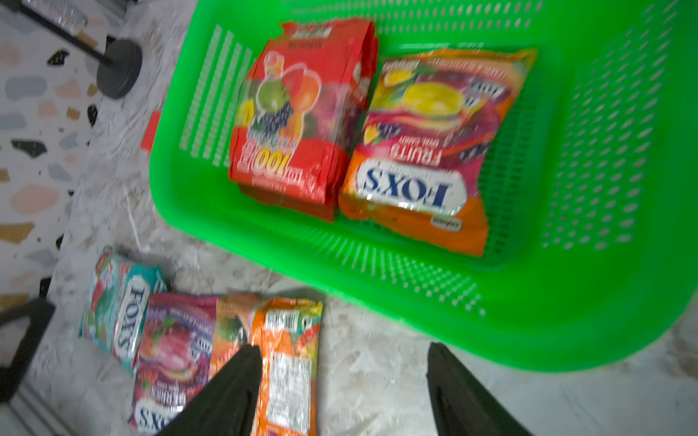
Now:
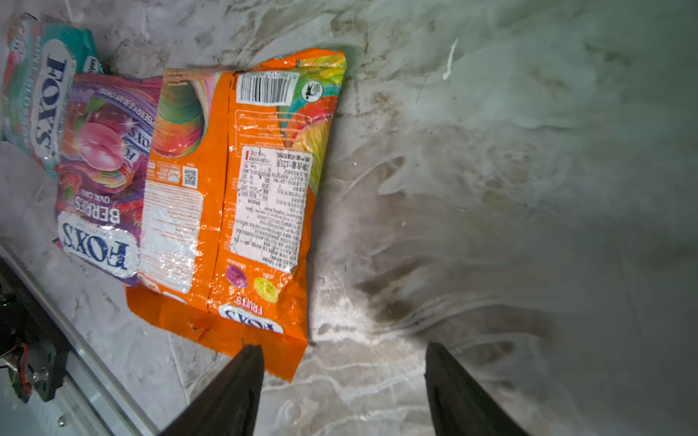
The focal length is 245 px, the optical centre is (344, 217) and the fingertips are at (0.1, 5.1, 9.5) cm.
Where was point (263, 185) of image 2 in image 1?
[285, 377]
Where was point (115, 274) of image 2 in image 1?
out of view
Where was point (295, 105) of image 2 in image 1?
[299, 331]
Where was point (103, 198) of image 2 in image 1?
[174, 388]
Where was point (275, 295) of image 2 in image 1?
out of view
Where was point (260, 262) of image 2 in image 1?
[287, 427]
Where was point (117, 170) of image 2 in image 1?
[186, 367]
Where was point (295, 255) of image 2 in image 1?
[308, 422]
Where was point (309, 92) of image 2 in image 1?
[305, 323]
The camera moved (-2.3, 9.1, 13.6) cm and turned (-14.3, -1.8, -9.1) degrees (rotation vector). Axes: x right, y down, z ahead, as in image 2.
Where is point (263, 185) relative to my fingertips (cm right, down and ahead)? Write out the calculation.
Same point in image 1: (285, 377)
Lens distortion: small, but non-square pixels can throw off triangulation
Depth: about 13.9 cm
Right of the camera = (x - centre x) * depth / focal length = (263 - 344) * 13.9 / 245 = -4.6 cm
Down from the camera = (y - centre y) * depth / focal length = (185 - 217) * 13.9 / 245 = -1.8 cm
Offset = (right, down, depth) - fingertips = (-4.6, -1.8, 13.9) - (0.1, 5.1, 9.5) = (-4.7, -6.9, 4.4) cm
Between the fingers? no
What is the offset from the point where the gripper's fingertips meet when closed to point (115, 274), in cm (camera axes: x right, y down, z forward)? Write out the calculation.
Same point in image 1: out of view, so can't triangulate
Depth: about 19.4 cm
Right of the camera: about -18.2 cm
Down from the camera: about 4.3 cm
Offset = (right, down, depth) - fingertips = (-18.2, 4.3, 19.4) - (0.1, 5.1, 9.5) = (-18.3, -0.8, 9.9) cm
Between the fingers? no
